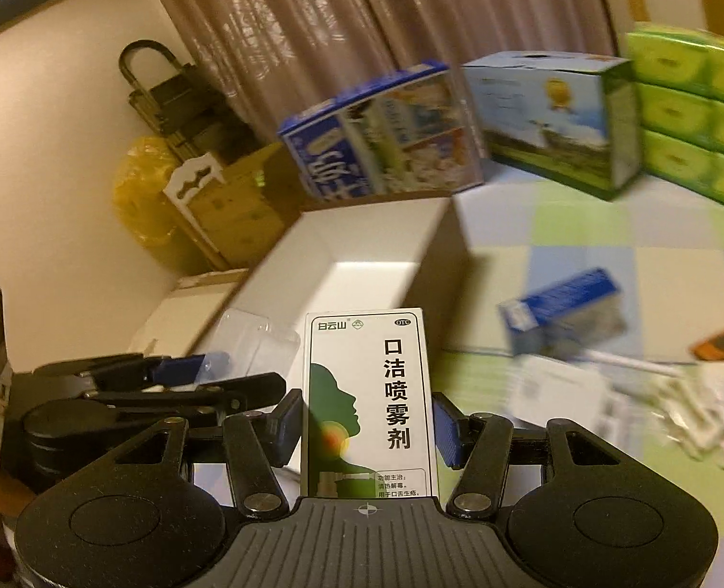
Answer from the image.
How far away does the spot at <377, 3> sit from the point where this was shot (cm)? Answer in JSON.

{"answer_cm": 104.6}

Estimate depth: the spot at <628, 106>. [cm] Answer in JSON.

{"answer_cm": 35.5}

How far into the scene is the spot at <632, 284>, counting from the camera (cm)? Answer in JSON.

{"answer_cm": 33.0}

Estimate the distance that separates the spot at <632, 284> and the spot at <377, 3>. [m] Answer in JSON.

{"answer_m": 1.341}

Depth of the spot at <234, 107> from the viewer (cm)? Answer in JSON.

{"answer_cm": 171.1}

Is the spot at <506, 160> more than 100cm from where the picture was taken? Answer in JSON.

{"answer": false}

